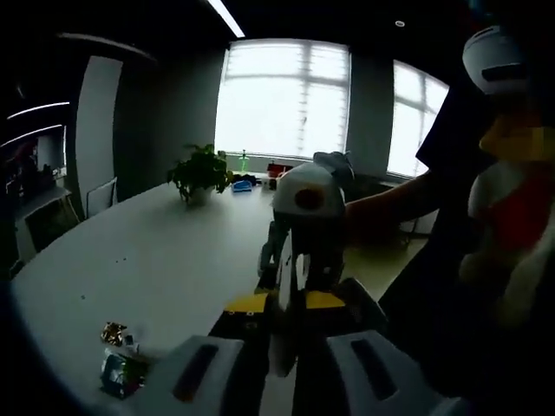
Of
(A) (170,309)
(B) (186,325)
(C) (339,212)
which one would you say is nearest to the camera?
(C) (339,212)

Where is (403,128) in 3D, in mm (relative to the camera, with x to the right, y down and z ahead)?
(1718, -1104, 1981)

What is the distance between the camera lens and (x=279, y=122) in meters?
2.205

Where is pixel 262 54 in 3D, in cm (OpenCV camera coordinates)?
(-26.4, -211.3, 186.4)

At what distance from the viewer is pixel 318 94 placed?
6.596ft

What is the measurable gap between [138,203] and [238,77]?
83.10 inches

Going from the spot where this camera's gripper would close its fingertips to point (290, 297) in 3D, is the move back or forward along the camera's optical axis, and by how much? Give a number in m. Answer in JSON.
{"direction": "back", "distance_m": 0.019}

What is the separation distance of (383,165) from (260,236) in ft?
7.090

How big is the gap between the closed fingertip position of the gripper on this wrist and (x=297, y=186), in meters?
0.087

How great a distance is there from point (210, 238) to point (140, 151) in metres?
2.892

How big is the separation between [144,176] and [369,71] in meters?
3.869

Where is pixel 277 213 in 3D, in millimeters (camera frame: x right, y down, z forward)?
(-4, 7, 201)

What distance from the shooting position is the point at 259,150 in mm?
2369

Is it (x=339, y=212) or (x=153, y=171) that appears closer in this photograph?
(x=339, y=212)

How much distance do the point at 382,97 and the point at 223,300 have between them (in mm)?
2699

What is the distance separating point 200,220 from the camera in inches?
31.42

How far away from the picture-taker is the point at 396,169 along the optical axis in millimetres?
2205

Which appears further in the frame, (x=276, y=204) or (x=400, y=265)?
(x=400, y=265)

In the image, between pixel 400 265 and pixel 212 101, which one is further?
pixel 212 101

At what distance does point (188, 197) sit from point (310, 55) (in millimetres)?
2346

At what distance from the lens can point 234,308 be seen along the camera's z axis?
84 mm

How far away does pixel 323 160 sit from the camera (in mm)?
196

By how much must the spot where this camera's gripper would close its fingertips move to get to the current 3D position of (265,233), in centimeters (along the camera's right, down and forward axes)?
(-6.2, 5.8, 62.2)

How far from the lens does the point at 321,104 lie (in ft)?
6.743

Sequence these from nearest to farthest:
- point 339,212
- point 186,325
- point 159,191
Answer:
point 339,212
point 186,325
point 159,191

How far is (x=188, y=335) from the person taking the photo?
11.13 inches

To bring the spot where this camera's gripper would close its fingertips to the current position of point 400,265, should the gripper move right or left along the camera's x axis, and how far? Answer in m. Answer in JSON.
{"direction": "right", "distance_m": 1.368}
